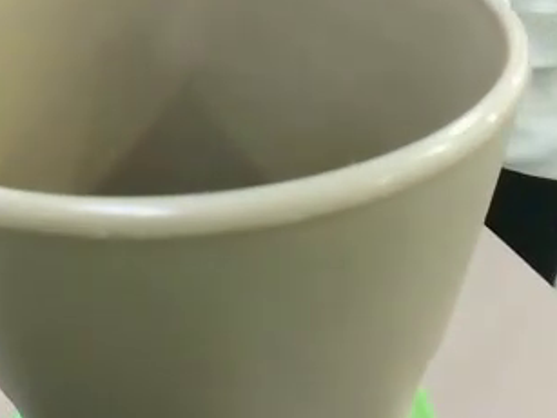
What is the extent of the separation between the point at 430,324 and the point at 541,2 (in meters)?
0.47

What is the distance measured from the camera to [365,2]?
3.94 inches

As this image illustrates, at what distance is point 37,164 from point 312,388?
65 millimetres

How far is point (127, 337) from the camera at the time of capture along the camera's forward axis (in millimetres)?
57

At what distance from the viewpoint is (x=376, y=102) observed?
4.19 inches

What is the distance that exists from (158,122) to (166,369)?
0.07 meters

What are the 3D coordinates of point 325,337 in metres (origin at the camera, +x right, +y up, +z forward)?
(0.005, -0.012, 0.062)

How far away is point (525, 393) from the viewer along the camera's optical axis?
291 mm

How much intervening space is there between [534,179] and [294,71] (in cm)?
55.6

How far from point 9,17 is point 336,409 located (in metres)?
0.07

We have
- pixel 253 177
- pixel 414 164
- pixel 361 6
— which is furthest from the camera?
pixel 253 177

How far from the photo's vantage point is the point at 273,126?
12.0 centimetres

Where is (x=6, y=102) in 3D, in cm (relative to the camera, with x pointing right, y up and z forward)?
(-4.3, 1.7, 9.6)

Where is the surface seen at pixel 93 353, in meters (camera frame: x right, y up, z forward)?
(-0.017, -0.014, 0.059)

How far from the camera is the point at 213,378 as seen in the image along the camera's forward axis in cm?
6.2

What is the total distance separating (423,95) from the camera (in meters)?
0.10

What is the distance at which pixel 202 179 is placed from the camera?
12.8cm

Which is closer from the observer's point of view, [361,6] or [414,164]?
[414,164]

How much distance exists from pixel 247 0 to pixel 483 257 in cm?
29.5

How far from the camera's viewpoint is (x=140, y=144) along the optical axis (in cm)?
12.1

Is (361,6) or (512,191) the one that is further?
(512,191)

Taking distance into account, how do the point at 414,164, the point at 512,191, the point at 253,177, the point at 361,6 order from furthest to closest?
the point at 512,191 > the point at 253,177 > the point at 361,6 > the point at 414,164

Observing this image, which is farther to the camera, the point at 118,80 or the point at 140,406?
the point at 118,80
